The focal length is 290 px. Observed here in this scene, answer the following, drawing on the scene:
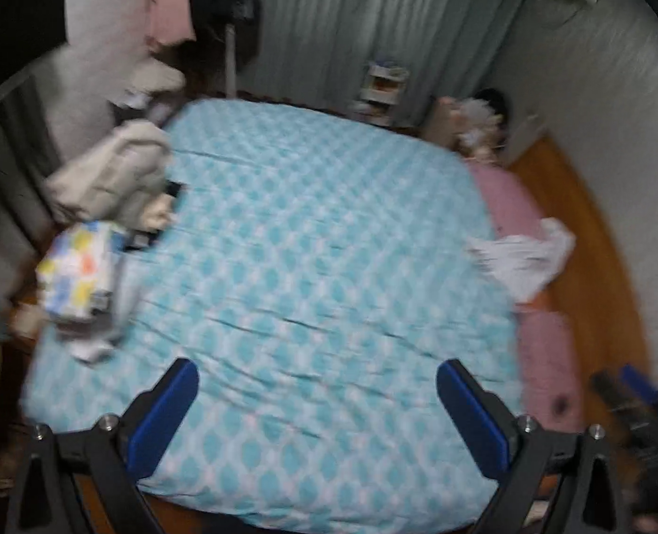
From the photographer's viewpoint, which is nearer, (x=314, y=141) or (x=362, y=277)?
(x=362, y=277)

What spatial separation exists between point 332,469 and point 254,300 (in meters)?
0.50

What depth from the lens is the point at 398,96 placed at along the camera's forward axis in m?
2.15

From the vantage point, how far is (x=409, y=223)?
1.08m

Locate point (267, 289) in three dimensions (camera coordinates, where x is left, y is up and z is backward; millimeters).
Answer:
(176, -64, -813)

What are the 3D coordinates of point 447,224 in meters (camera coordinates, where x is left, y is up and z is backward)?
(-0.493, 0.180, -1.124)

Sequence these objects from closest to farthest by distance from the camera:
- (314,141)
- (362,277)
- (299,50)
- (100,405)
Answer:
(100,405) → (362,277) → (314,141) → (299,50)

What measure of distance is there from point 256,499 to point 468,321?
0.83 meters

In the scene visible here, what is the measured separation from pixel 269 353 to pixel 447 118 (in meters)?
2.07

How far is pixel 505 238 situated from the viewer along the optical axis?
3.623 ft

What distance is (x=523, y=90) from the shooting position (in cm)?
139.0

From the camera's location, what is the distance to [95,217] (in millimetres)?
563

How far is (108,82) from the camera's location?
1120mm

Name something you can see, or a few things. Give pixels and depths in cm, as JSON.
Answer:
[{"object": "beige garment", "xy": [114, 174], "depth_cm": 57.9}, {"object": "pink pillows", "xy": [514, 202], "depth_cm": 123.6}, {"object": "crumpled white garment", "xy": [528, 259], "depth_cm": 102.1}, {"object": "bed", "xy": [317, 259], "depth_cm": 90.4}]

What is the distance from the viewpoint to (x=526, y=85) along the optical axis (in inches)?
53.20

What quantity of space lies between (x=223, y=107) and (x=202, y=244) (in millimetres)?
951

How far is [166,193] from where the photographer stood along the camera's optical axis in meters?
0.91
